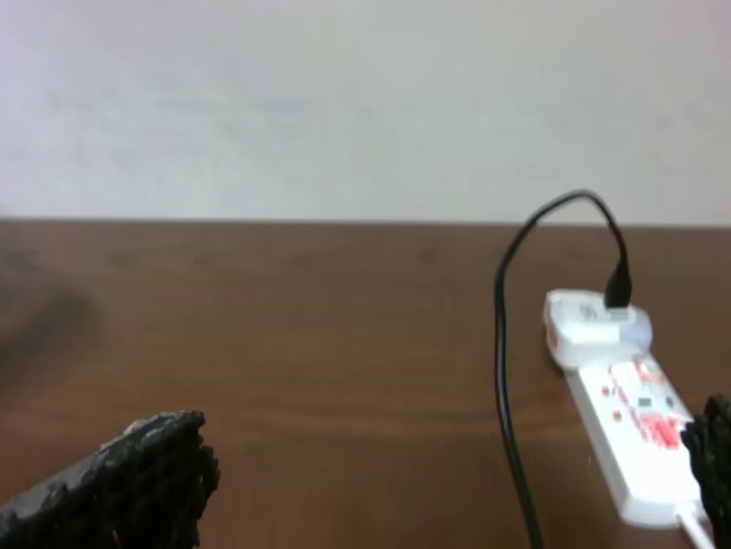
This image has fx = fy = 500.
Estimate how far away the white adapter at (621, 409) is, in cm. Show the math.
Actual size ≈ 6.5 cm
Opposite edges: (585, 425), (672, 388)
Apparent size = sqrt((672 - 585)^2 + (425 - 388)^2) = 95 px
Depth = focal length * actual size / apparent size = 500 * 6.5 / 95 = 34.2 cm
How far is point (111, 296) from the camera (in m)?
0.469
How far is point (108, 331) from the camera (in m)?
0.420
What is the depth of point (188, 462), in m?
0.091
